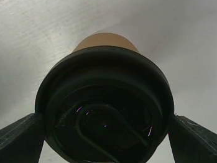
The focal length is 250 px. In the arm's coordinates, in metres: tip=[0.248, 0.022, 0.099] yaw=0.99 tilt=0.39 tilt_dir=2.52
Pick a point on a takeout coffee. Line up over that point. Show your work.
Takeout coffee: at (105, 113)
Going straight down, the gripper lands at: (102, 105)
Offset right in the picture ~ 0.002 m
Offset up in the picture ~ 0.006 m (measured parallel to the ground, though from here the point appears below the landing spot)
Picture right, in the arm's axes = (cos(yaw), sin(yaw)) = (cos(0.99), sin(0.99)) = (0.549, 0.836)
Picture up, in the arm's axes = (-sin(yaw), cos(yaw)) = (-0.836, 0.549)
Move = offset right * picture right + offset up * picture up = 0.002 * (0.549, 0.836) + 0.006 * (-0.836, 0.549) = (-0.004, 0.005) m
New position = tip + move = (0.248, 0.022) + (-0.004, 0.005) = (0.244, 0.027) m
Distance to move = sqrt((-0.004)**2 + 0.005**2) = 0.006 m
Lined up before the move (within 0.02 m)? 0.006 < 0.02, so yes
